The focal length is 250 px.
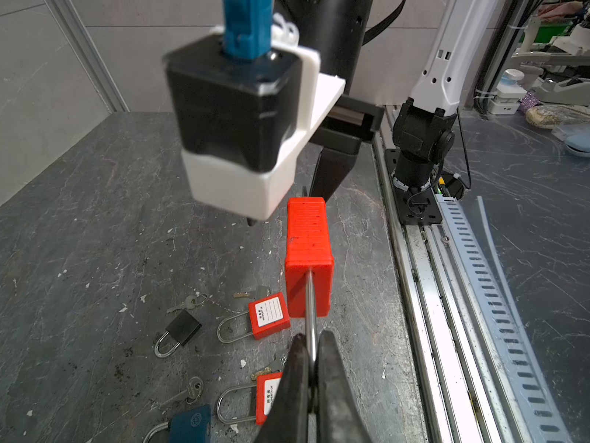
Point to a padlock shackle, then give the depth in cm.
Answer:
(308,303), 9.8 cm

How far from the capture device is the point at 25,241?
442mm

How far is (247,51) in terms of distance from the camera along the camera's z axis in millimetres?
64

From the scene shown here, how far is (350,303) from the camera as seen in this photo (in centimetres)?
33.4

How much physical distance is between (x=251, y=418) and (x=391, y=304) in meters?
0.20

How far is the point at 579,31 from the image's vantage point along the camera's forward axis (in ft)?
2.51

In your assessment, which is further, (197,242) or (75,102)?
(75,102)

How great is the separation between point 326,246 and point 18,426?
387mm

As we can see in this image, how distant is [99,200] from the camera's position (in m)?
0.50

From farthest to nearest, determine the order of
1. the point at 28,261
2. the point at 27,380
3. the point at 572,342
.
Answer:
the point at 28,261 → the point at 27,380 → the point at 572,342

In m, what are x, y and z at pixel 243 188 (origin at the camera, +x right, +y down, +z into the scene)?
(-0.015, -0.010, 0.077)

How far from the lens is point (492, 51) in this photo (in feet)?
1.78

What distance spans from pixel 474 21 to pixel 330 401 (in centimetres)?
40.0

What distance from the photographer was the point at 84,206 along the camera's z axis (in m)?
0.49

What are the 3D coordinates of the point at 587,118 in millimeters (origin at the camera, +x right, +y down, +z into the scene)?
(698, -228, 526)

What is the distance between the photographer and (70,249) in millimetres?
427

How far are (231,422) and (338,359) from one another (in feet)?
0.81

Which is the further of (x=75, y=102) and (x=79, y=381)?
(x=75, y=102)
